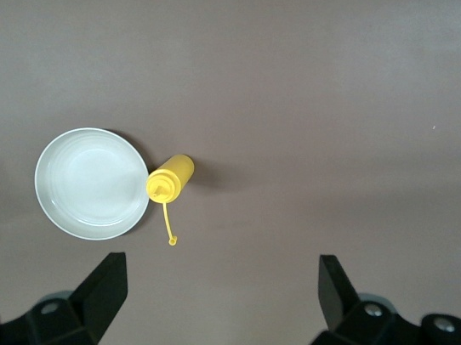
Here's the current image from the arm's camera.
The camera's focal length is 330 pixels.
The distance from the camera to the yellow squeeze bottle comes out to 42.9 centimeters.
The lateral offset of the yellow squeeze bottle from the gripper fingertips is 9.2 centimeters left.
